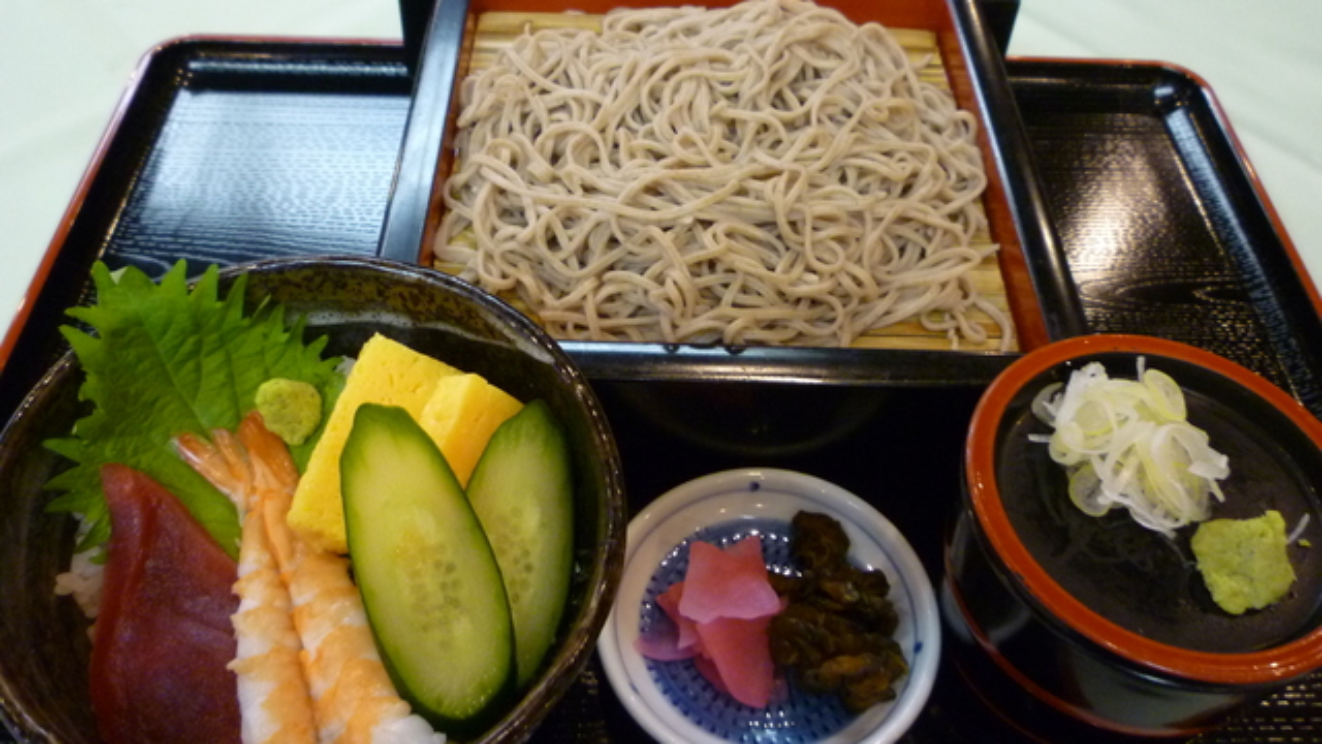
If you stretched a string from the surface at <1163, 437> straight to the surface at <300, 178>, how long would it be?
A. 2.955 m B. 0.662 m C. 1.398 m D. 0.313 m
D

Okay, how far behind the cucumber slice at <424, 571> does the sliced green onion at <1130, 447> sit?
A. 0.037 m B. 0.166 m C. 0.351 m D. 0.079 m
A

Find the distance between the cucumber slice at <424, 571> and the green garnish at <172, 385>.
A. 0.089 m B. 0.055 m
A

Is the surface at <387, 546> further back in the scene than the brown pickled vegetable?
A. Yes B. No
B

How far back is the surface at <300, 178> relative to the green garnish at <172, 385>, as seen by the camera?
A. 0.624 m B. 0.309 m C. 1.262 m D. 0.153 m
D

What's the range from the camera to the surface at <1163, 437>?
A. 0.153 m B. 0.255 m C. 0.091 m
B

